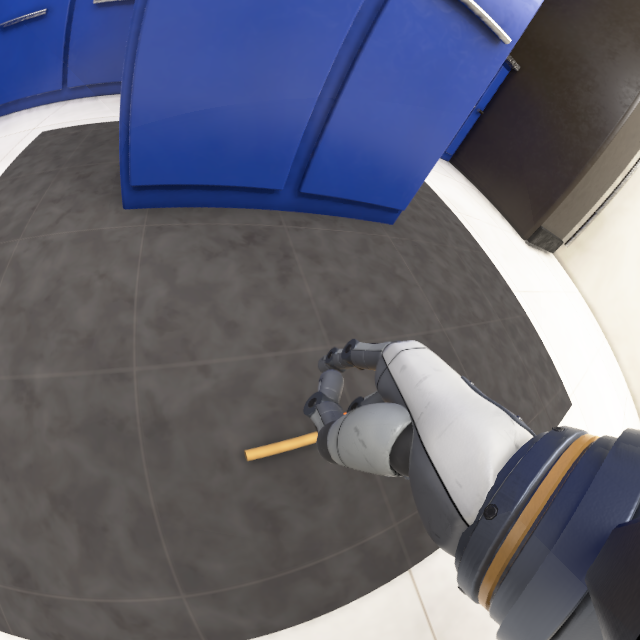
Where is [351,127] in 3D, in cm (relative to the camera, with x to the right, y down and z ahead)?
(5.2, -31.9, 39.0)

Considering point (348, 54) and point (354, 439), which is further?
point (348, 54)

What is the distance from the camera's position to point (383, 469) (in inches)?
3.56

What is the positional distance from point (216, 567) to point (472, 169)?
2.088m

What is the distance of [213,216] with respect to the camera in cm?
44.7

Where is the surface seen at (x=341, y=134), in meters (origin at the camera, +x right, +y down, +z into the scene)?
(0.036, -0.308, 0.399)

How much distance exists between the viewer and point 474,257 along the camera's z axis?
0.761m

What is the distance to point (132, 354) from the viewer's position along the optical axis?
10.79 inches

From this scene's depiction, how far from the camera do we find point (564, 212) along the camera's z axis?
1114 mm

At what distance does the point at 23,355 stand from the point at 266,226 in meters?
0.435

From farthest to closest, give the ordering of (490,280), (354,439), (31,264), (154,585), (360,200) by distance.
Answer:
(490,280)
(360,200)
(31,264)
(154,585)
(354,439)

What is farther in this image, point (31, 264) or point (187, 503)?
point (31, 264)

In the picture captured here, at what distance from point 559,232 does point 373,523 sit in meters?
1.995

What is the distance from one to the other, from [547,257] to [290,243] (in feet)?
6.057

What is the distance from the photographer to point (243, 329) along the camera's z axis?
349mm

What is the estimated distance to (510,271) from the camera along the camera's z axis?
873 millimetres

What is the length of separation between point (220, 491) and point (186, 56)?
50.9 cm

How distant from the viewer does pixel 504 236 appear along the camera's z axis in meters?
1.116

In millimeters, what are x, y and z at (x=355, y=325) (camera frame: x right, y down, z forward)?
(53, 8, 422)

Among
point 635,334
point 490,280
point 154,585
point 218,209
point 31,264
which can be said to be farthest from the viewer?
point 635,334

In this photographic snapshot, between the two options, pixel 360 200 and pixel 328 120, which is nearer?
pixel 328 120

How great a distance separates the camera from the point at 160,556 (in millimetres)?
170

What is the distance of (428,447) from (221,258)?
39.6 centimetres
